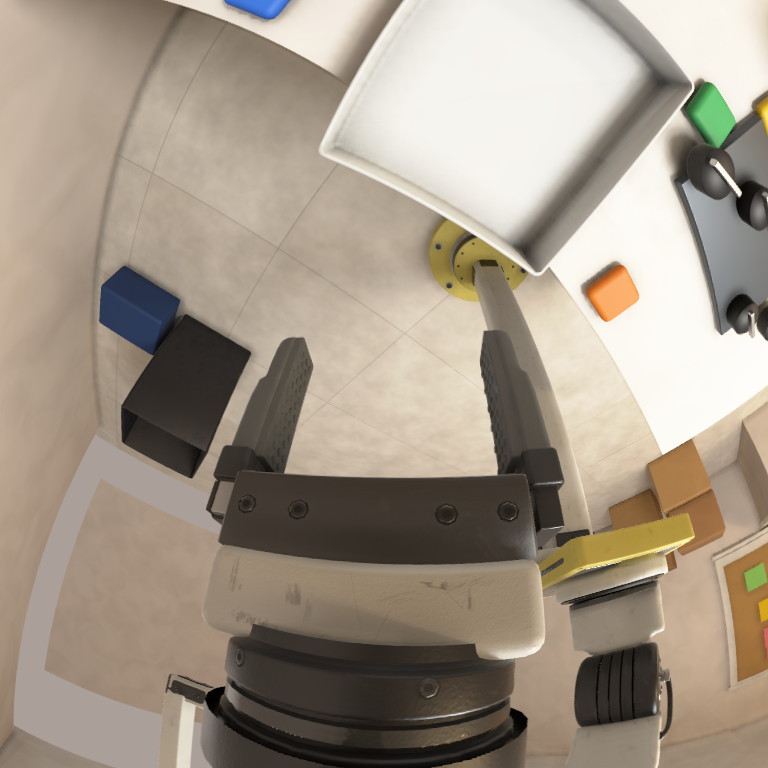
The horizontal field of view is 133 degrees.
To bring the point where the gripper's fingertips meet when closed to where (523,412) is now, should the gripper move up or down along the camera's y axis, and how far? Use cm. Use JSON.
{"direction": "down", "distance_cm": 2.2}

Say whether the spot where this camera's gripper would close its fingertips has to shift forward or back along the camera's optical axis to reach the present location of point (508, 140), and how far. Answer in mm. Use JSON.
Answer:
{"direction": "forward", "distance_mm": 89}

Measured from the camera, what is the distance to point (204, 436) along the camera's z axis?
3.611 ft

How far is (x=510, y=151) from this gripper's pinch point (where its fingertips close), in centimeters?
23.9

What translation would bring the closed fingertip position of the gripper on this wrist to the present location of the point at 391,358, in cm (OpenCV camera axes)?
(2.9, -9.7, 130.8)

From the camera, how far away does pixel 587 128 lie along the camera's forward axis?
19.3 cm

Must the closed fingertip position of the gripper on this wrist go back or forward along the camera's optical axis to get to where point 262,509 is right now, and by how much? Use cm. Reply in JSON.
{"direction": "back", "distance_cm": 6.3}

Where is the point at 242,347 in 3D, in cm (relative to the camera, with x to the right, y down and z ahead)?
(-65.3, -16.9, 142.7)

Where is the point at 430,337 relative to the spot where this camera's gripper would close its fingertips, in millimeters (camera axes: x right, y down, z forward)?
(187, -177, 1209)

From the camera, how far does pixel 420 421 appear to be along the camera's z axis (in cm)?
175.6

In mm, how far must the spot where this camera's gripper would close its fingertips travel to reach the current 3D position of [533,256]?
235

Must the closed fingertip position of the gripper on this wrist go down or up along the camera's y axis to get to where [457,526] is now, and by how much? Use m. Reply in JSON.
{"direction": "down", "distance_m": 0.043}

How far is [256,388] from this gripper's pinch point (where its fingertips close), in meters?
0.054

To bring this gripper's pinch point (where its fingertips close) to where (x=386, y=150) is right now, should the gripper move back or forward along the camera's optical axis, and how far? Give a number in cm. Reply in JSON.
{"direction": "forward", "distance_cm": 10.8}

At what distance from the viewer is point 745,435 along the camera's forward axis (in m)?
1.613

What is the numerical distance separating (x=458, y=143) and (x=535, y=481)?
10.98 inches

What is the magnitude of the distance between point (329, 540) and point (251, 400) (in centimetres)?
6.1

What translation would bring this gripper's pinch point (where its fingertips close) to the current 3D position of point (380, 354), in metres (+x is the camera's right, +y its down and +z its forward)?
(-0.019, -0.113, 1.295)

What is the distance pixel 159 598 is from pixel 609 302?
208.00 inches

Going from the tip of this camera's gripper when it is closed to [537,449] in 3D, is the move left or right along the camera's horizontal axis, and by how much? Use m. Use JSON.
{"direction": "right", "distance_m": 0.037}
